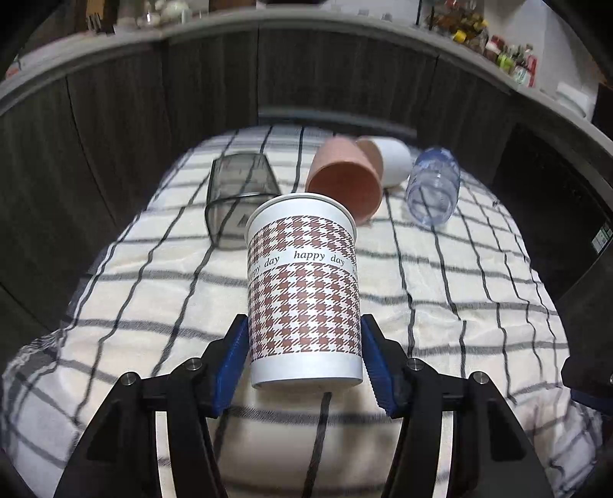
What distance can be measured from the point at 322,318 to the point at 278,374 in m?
0.029

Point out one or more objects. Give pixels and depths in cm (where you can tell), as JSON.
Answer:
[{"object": "checked cloth", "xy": [460, 307], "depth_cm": 18.6}, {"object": "pink cup", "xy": [347, 180], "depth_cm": 22.7}, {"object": "dark clear square cup", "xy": [240, 192]}, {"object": "clear plastic jar", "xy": [435, 188]}, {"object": "white cup", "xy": [395, 163], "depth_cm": 25.5}, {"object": "paper cup", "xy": [303, 291], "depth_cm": 10.0}]

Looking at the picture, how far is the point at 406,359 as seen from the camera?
0.080 m

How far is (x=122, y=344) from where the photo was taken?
0.137m

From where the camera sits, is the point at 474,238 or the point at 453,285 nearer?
the point at 453,285

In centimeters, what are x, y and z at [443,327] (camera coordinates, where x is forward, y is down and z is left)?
(17.1, 5.8, -12.0)

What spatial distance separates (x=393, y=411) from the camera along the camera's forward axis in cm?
6.4

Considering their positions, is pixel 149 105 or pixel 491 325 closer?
pixel 491 325

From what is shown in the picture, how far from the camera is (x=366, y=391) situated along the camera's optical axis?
137mm

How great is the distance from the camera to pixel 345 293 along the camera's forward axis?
107 mm

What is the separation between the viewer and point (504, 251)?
245 millimetres

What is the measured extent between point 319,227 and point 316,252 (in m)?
0.015

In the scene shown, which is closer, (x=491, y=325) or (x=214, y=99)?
(x=491, y=325)

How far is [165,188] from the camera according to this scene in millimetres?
271

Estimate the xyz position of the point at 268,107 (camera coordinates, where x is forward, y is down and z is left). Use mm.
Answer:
(712, -548, 127)

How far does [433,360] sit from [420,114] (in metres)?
0.856

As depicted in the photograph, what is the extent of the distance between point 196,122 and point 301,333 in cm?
97.4

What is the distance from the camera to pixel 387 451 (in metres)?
0.108
